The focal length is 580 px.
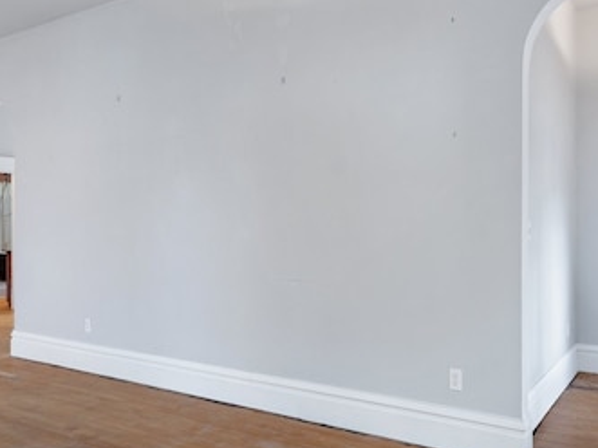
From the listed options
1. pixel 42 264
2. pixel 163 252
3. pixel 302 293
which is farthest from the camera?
pixel 42 264

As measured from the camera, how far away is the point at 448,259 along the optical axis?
126 inches

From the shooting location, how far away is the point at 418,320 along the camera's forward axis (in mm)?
3303

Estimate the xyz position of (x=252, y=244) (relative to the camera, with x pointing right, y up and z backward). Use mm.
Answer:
(-317, -143, -4013)

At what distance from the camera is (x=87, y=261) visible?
506cm

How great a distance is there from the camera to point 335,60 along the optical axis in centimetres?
363

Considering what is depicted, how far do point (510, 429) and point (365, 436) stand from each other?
0.86 m

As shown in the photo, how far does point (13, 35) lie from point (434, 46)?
172 inches

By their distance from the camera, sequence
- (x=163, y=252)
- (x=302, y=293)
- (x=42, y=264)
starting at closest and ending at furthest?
1. (x=302, y=293)
2. (x=163, y=252)
3. (x=42, y=264)

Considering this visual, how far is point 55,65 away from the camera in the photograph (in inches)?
210

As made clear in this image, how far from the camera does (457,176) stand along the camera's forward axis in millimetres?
3165

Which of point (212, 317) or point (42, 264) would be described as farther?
point (42, 264)

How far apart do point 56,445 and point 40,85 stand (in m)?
3.41

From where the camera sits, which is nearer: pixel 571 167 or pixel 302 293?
pixel 302 293

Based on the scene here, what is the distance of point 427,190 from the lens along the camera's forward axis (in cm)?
327

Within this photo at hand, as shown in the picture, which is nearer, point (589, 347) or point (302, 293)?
point (302, 293)

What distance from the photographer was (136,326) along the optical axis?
470 centimetres

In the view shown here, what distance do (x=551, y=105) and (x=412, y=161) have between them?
1.47 meters

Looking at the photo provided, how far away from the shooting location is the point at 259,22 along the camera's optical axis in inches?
158

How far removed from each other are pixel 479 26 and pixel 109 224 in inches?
131

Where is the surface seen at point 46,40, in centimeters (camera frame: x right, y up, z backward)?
(-230, 168, -541)

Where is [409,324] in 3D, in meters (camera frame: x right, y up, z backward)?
(0.65, -0.59, -3.33)

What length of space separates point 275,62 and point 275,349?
1940mm
